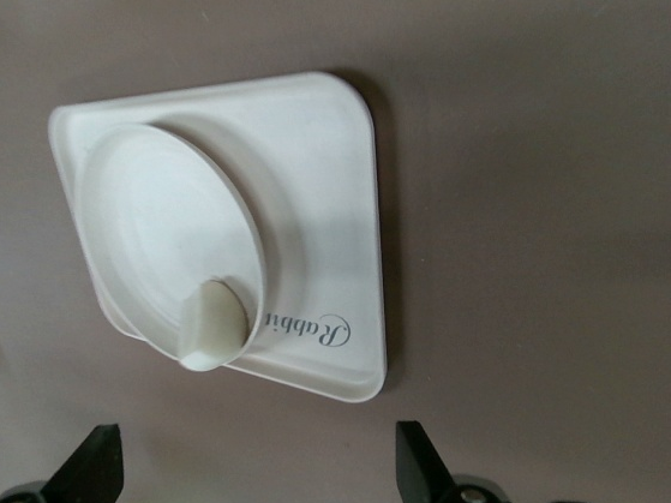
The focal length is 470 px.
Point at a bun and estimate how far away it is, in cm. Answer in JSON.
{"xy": [214, 325], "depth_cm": 34.6}
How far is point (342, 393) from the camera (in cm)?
34.3
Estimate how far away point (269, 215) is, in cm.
32.6
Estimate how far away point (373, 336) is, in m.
0.315
